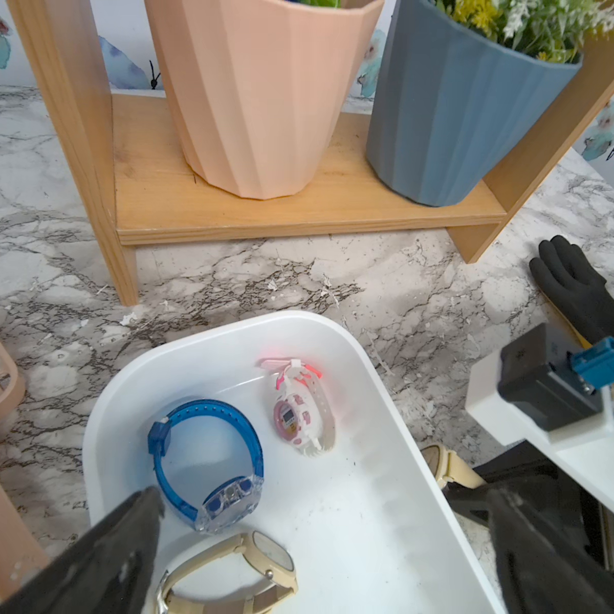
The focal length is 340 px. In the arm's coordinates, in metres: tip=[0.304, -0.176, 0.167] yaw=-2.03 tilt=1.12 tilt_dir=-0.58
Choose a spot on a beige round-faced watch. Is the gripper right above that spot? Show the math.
Beige round-faced watch: at (263, 553)
Going straight down, the gripper lands at: (267, 547)
Offset right in the picture ≈ -0.002 m
Offset up in the picture ≈ -0.002 m
Picture right, in the arm's axes = (cos(yaw), sin(yaw)) = (cos(-2.03), sin(-2.03)) = (-0.443, -0.896)
Picture up, in the arm's axes = (-sin(yaw), cos(yaw)) = (0.896, -0.443)
Move = offset right × picture right + offset up × picture up = -0.002 × (-0.443, -0.896) + (-0.002) × (0.896, -0.443) = (-0.001, 0.003) m
Target = tip + move = (0.304, -0.176) + (-0.001, 0.003) = (0.303, -0.173) m
Length of the move = √((-0.001)² + 0.003²) = 0.003 m
Lined up (within 0.02 m)? 0.003 < 0.02, so yes
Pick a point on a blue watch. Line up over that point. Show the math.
Blue watch: at (229, 504)
Going straight down, the gripper lands at: (267, 547)
Offset right in the picture ≈ -0.025 m
Offset up in the picture ≈ 0.018 m
Picture right, in the arm's axes = (cos(yaw), sin(yaw)) = (cos(-2.03), sin(-2.03)) = (-0.443, -0.896)
Picture up, in the arm's axes = (-sin(yaw), cos(yaw)) = (0.896, -0.443)
Move = offset right × picture right + offset up × picture up = -0.025 × (-0.443, -0.896) + 0.018 × (0.896, -0.443) = (0.027, 0.014) m
Target = tip + move = (0.304, -0.176) + (0.027, 0.014) = (0.331, -0.162) m
Length of the move = √(0.027² + 0.014²) = 0.030 m
Lined up before moving (within 0.02 m)? 0.030 ≥ 0.02, so no
